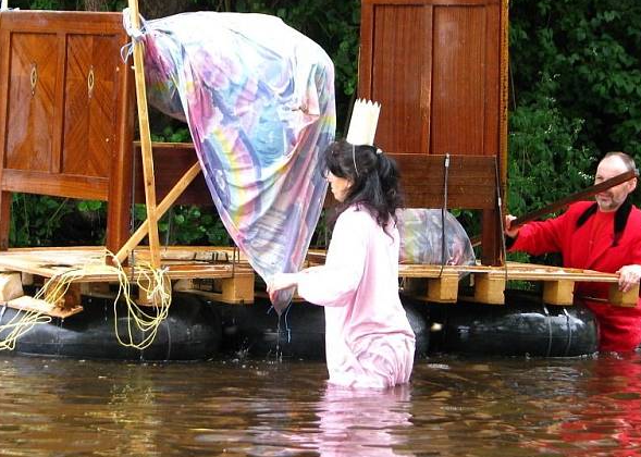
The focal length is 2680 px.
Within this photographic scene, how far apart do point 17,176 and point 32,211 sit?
1386 cm

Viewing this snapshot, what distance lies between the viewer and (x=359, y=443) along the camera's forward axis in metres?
12.3

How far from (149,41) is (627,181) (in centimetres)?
419

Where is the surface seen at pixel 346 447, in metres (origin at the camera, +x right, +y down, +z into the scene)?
(0.12, 0.99, 12.08)

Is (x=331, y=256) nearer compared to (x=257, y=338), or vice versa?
(x=331, y=256)

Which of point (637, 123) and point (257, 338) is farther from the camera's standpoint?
point (637, 123)

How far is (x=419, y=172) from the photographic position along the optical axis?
17766mm

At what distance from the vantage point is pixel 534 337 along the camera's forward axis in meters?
18.4

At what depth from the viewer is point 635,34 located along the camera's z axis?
102 ft

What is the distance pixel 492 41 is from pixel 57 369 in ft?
13.4

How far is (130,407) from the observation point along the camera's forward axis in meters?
13.8

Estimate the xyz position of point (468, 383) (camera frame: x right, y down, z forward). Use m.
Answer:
(0.89, 0.93, 16.19)

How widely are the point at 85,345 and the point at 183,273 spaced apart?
793 millimetres

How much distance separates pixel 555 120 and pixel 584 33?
1.58 metres

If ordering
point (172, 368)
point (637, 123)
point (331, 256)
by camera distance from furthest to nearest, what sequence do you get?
point (637, 123) → point (172, 368) → point (331, 256)

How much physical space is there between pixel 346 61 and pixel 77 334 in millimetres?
12964

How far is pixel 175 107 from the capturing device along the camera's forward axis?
1723cm

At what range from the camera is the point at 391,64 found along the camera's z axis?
60.0 ft

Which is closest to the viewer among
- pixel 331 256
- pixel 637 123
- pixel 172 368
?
pixel 331 256

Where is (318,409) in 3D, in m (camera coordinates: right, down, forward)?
(-0.01, 0.94, 13.92)

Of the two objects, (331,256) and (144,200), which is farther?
(144,200)

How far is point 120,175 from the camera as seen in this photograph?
16357 millimetres

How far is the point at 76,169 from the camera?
1713cm
